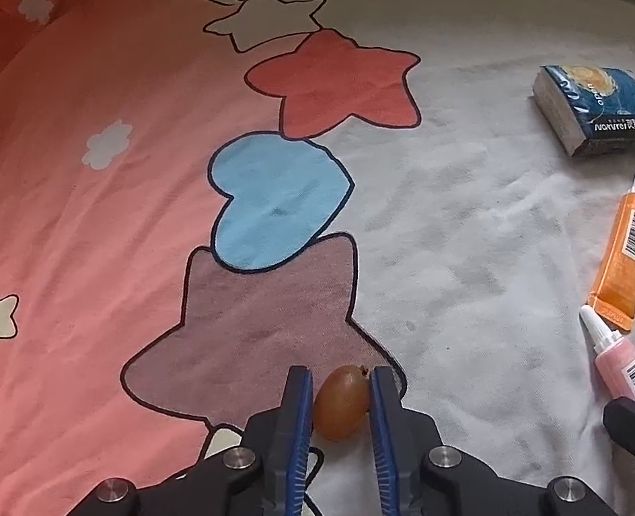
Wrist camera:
- Give me the range from the camera to the surface at [428, 155].
- The z-distance from the camera to the surface at [428, 155] is 16.2 cm.
- The surface at [136, 19] vs the surface at [438, 304]: is the first one nearer the camera?
- No
- does the surface at [420, 479] exceed 20 cm in distance from the camera
- No
- How far is the surface at [428, 155] away from the surface at [438, 304]?
- Going straight from the surface at [428, 155] to the surface at [438, 304] covers 6.3 cm.
- Which one is more distant from the lens: the surface at [357, 93] or the surface at [134, 35]?
- For the surface at [357, 93] versus the surface at [134, 35], the deeper object is the surface at [134, 35].
